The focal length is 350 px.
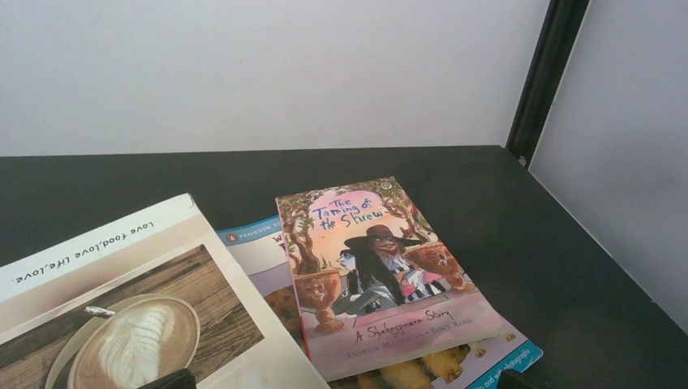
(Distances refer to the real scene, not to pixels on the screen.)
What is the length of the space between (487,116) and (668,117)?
213 millimetres

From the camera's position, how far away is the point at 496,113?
0.486 m

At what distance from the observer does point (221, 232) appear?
31.6 centimetres

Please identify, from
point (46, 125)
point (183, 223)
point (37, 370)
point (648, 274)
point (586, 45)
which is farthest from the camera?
point (46, 125)

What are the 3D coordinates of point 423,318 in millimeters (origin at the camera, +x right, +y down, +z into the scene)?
(56, 83, 237)

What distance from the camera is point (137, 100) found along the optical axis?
1.451 ft

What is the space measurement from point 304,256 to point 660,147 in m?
0.318

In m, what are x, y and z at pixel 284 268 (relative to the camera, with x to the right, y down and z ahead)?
(-0.045, 0.060, 0.286)

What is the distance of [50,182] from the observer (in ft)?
1.320

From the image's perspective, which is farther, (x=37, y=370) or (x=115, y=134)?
(x=115, y=134)

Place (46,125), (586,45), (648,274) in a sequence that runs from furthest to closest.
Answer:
(46,125) → (586,45) → (648,274)

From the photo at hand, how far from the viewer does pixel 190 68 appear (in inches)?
16.73

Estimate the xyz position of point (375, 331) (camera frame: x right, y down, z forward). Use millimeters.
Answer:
(23, 89, 231)

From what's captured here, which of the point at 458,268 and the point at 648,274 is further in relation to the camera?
the point at 648,274

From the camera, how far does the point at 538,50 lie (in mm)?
436

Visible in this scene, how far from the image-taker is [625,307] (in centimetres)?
25.8

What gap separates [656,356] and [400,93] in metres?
0.358

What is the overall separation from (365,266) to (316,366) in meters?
0.088

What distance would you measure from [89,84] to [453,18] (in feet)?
1.474

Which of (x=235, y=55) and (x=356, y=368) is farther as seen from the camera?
(x=235, y=55)

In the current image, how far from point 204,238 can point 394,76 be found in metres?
0.316

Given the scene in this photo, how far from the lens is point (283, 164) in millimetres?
436

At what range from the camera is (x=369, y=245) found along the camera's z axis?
0.972ft
